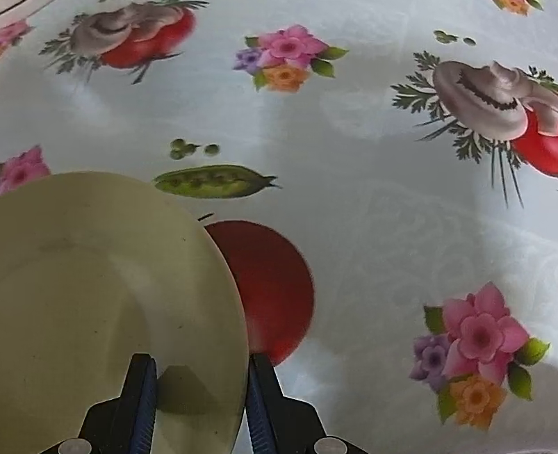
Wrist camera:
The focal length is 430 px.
From where the camera stands, is the surface at [265, 43] or the surface at [1, 311] closer?
A. the surface at [1, 311]
B. the surface at [265, 43]

A. the surface at [1, 311]

Please compare the surface at [281, 144] and the surface at [133, 44] and say which is nearer to the camera.
A. the surface at [281, 144]
B. the surface at [133, 44]

A. the surface at [281, 144]

Farther one, the surface at [39, 110] or the surface at [507, 300]?
A. the surface at [507, 300]
B. the surface at [39, 110]

B. the surface at [39, 110]

distance from camera to the surface at [294, 346]?
A. 74 centimetres
B. 35 centimetres
C. 16 centimetres

C. 16 centimetres

Please compute the straight-line distance between the surface at [294, 346] and the surface at [281, 144].
A. 18 centimetres
B. 9 centimetres
C. 36 centimetres

B. 9 centimetres

